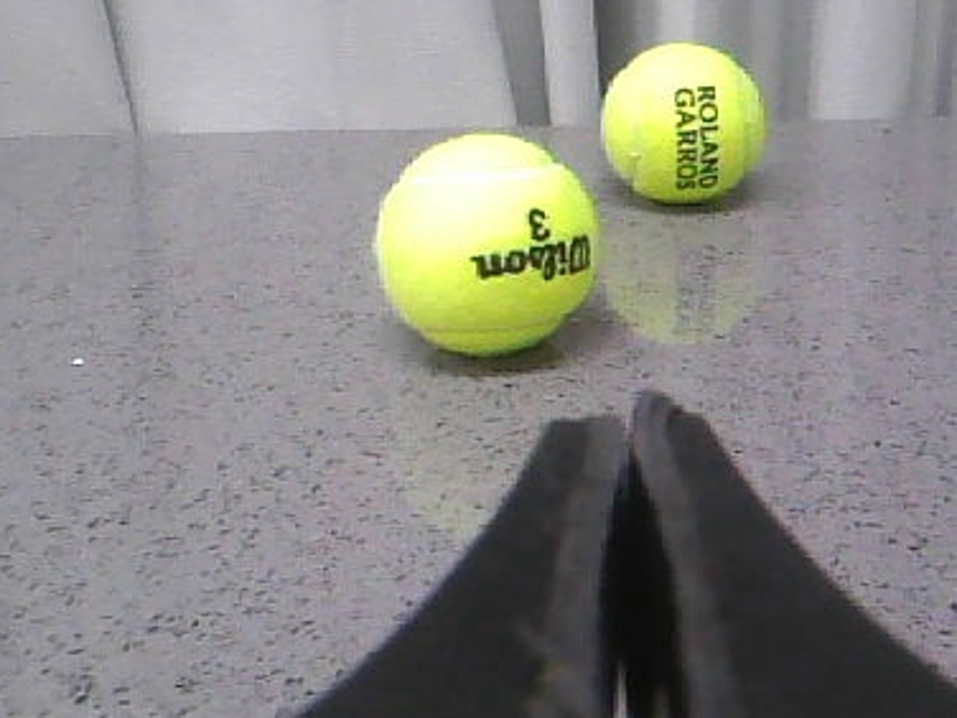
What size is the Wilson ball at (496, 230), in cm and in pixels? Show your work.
Real span ≈ 6.7 cm
Edges: (415, 330), (555, 159)
Apparent span = √((555 − 415)² + (330 − 159)²) = 221 px
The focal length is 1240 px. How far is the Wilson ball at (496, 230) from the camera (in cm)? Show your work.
Distance from the camera = focal length × real span / apparent span = 1240 × 6.7 / 221 = 37.6 cm
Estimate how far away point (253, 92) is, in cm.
65.7
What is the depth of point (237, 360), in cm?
39.5
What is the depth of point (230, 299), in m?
0.443
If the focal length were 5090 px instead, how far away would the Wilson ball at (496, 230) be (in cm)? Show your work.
Distance from the camera = focal length × real span / apparent span = 5090 × 6.7 / 221 = 154.3 cm
